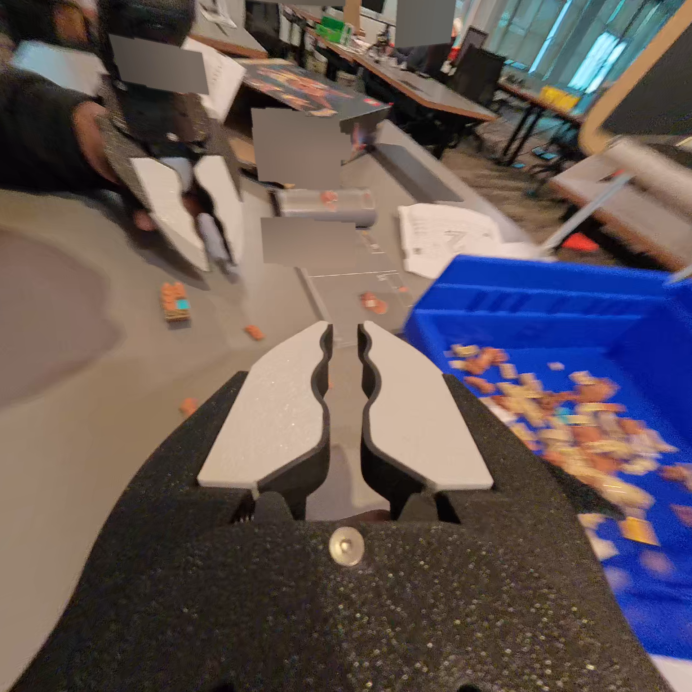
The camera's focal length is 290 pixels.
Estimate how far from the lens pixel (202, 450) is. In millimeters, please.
69 millimeters
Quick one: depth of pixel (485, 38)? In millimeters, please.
2768 millimeters
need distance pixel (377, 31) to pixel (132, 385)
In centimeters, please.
464.7 centimeters
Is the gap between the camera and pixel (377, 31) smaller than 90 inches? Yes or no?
No
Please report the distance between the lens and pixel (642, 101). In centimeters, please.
35.6 centimeters
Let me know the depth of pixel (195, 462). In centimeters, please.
6.7 centimeters
